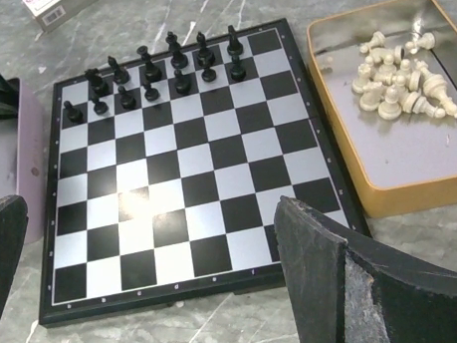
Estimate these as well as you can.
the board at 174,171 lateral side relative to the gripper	right
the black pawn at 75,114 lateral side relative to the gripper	left
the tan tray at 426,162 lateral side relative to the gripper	right
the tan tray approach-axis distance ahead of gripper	14.9cm
